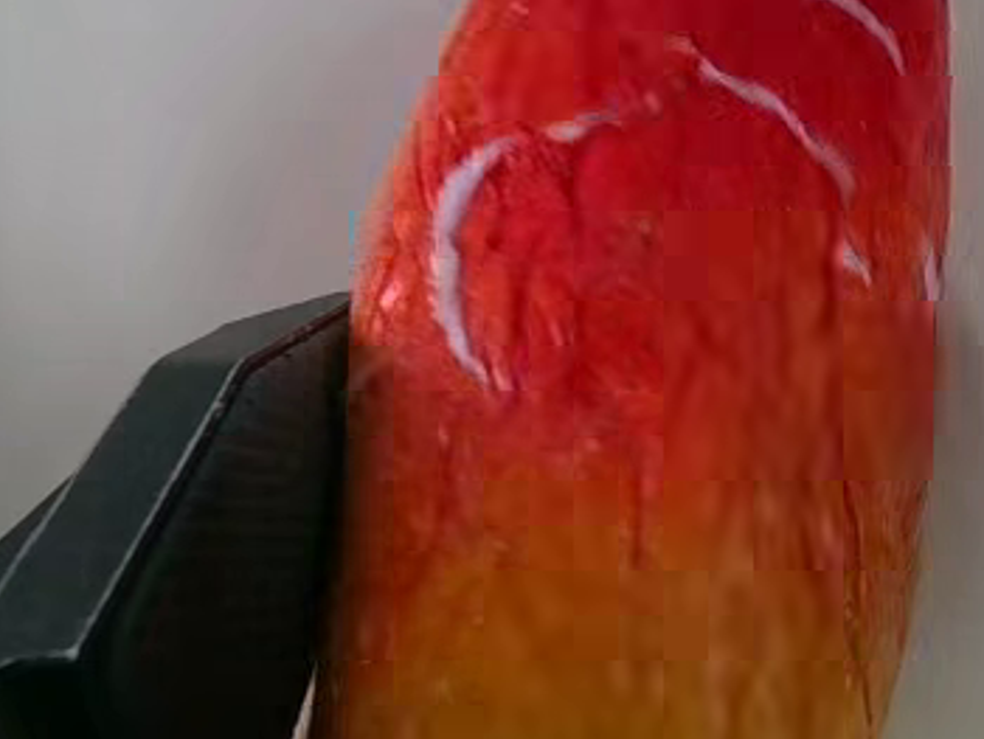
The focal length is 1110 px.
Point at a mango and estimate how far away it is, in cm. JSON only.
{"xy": [664, 397], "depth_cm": 7.3}
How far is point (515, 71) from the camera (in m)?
0.084
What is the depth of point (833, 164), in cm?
8.3
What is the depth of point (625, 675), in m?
0.067
